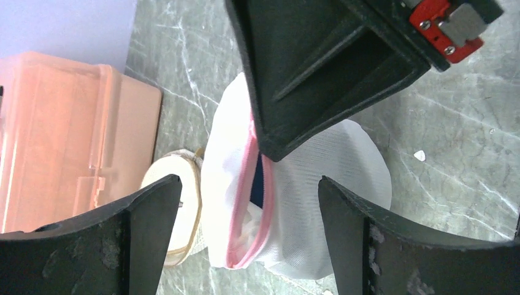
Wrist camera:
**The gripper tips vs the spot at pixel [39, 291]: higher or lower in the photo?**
higher

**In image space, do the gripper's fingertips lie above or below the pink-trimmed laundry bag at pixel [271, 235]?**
above

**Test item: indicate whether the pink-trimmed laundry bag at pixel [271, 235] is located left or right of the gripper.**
right

